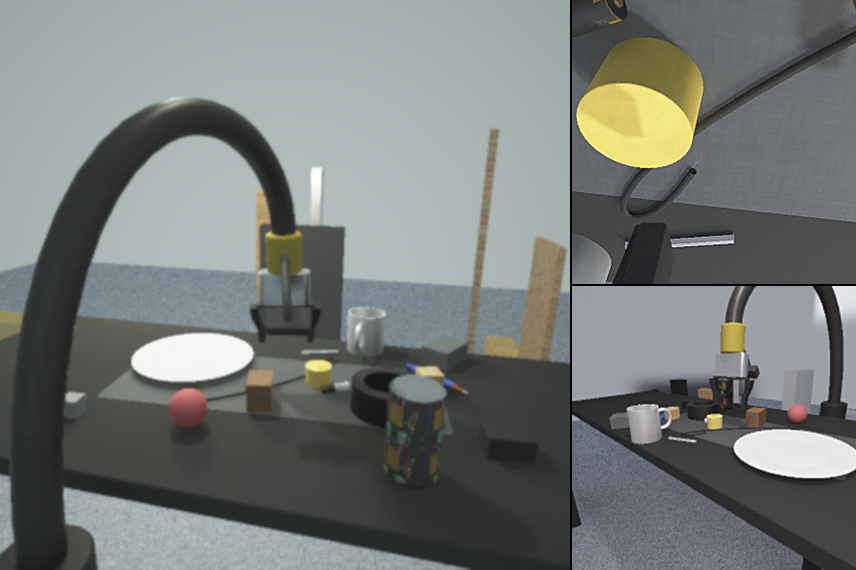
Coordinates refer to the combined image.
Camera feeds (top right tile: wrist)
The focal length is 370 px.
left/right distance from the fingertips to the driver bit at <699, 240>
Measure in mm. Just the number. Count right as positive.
-49
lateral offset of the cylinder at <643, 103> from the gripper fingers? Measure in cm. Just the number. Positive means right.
-5.2
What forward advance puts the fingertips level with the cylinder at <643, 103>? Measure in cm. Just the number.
4.2
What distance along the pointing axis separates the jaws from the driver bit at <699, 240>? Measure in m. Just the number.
0.081
